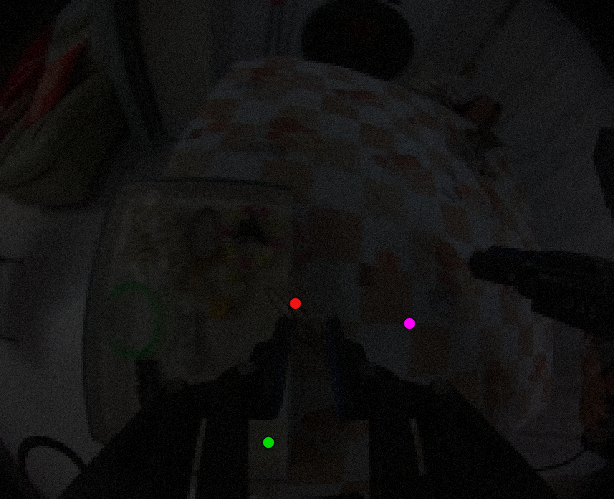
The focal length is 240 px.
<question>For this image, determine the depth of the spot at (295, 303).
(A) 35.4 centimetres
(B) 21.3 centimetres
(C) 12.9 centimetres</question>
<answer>(C) 12.9 centimetres</answer>
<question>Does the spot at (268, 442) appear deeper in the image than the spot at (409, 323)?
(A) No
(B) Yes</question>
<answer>(A) No</answer>
